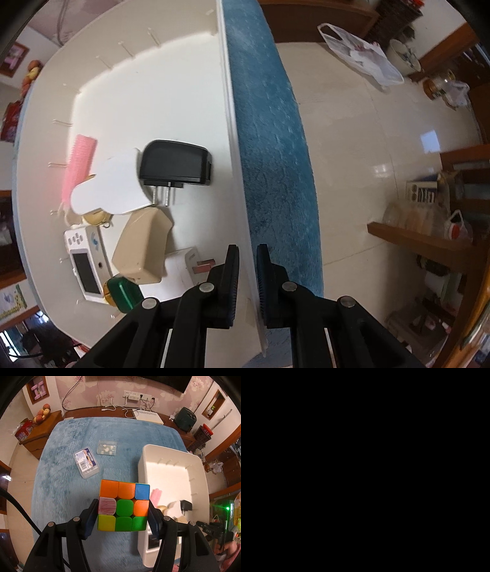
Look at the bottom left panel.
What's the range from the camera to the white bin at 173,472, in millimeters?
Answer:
Seen from the camera, the white bin at 173,472 lies at a depth of 309 mm.
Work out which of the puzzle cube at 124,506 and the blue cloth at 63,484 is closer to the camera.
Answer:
In this photo, of the puzzle cube at 124,506 and the blue cloth at 63,484, the one closer to the camera is the puzzle cube.
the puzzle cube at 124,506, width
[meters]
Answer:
The width across the puzzle cube at 124,506 works out to 0.017 m.
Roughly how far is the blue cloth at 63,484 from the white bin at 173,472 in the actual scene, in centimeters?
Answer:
A straight line from the blue cloth at 63,484 to the white bin at 173,472 would be 38.3 cm long.
